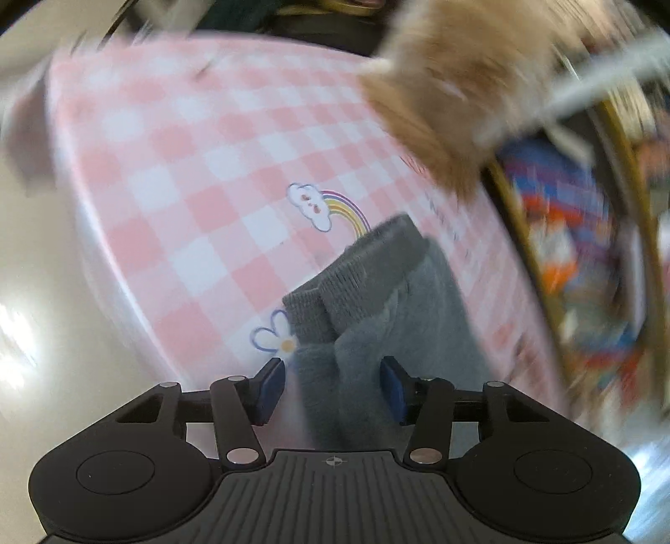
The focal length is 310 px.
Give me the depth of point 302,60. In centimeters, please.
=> 26.8 cm
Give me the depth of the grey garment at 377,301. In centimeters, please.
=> 15.7 cm
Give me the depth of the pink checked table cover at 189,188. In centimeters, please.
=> 15.4 cm
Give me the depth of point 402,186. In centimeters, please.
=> 30.7 cm
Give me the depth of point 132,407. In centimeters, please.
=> 7.5 cm
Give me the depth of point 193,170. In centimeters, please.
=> 15.9 cm
